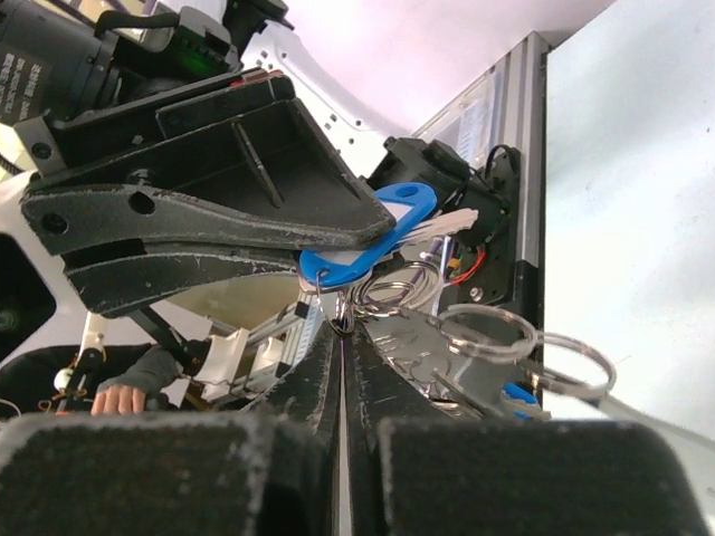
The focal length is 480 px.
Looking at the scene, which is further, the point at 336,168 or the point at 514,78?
the point at 514,78

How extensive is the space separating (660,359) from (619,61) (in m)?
0.316

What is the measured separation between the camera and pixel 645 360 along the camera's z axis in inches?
12.82

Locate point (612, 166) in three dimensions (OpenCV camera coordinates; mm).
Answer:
(225, -89, 426)

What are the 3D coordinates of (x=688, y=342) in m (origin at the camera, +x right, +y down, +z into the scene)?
(0.210, 0.047, 0.306)

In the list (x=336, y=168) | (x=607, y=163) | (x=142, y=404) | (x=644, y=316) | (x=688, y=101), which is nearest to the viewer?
(x=336, y=168)

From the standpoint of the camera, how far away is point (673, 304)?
1.068 ft

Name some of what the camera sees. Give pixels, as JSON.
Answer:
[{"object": "small split ring", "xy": [349, 316]}]

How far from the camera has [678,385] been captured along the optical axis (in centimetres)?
30.0

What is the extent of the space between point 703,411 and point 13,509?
1.129ft

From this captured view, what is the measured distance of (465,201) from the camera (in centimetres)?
47.9

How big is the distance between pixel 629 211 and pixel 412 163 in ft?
0.605

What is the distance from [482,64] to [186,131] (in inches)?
25.83

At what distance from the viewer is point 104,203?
14.9 cm

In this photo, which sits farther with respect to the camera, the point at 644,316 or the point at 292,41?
the point at 292,41

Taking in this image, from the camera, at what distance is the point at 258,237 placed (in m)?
0.137

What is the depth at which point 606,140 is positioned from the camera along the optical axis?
44.8cm

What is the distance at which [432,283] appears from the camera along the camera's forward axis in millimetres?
569
